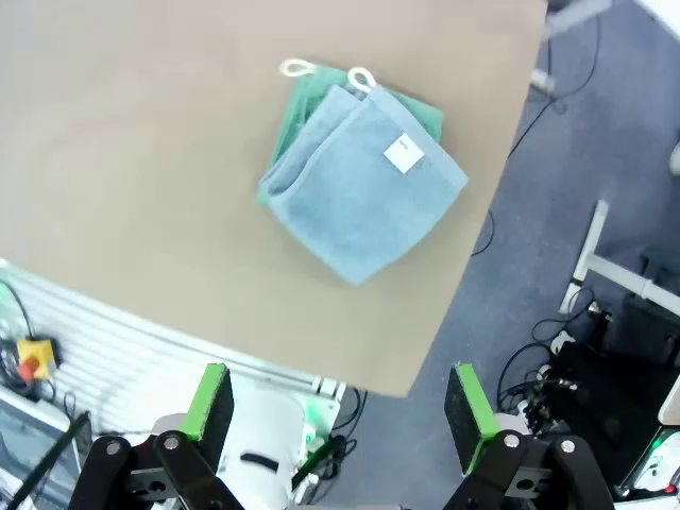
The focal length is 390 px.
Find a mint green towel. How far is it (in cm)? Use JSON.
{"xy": [309, 101], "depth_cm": 40.0}
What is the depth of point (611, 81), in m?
1.21
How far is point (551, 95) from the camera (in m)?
1.23
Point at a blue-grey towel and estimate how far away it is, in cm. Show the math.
Location: (367, 186)
Edges: (304, 243), (416, 120)
Size in the image = √((416 − 304)² + (243 − 120)²) = 166 px
Real size ≈ 18.3 cm
Distance from the camera = focal length × real size / size in the image = 390 × 18.3 / 166 = 43.0 cm
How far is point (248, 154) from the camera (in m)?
0.43
